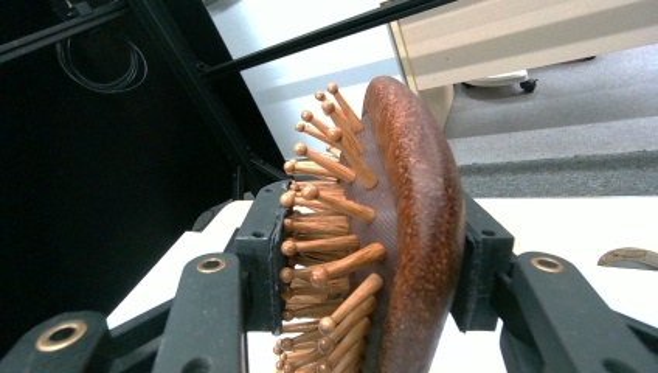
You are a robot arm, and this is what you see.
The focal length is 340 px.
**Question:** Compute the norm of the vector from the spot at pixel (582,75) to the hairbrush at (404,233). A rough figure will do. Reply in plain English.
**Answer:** The hairbrush at (404,233) lies at a distance from the spot at pixel (582,75) of about 1.9 m.

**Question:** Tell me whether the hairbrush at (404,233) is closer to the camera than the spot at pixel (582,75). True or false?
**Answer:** True.

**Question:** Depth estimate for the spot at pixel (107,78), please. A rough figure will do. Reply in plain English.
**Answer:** Measured from the camera, the spot at pixel (107,78) is 1.2 m away.

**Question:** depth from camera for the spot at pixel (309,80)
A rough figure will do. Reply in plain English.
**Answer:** The camera depth at the spot at pixel (309,80) is 1.4 m.

